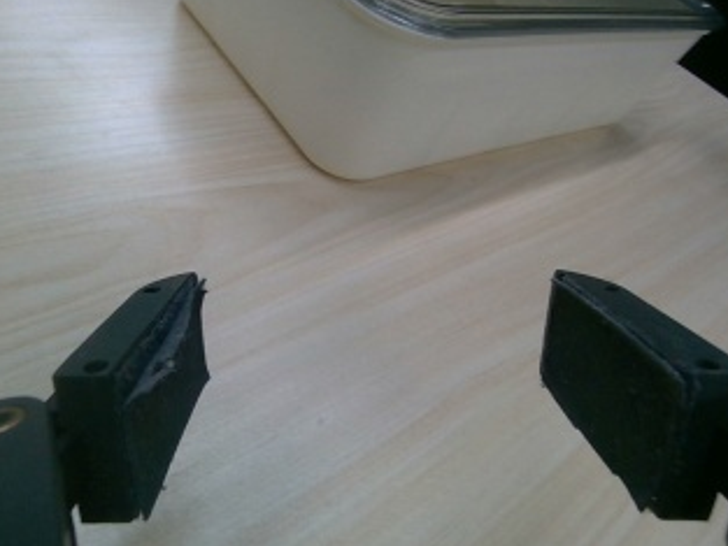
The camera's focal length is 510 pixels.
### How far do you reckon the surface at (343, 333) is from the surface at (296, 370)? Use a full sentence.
The surface at (343, 333) and the surface at (296, 370) sit about 2.4 cm from each other.

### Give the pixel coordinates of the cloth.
The camera can't see the cloth from here.

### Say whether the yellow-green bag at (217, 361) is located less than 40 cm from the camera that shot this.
I can't answer that: there isn't a yellow-green bag in the photo.

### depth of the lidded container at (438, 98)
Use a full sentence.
Measured from the camera, the lidded container at (438, 98) is 21.1 cm away.

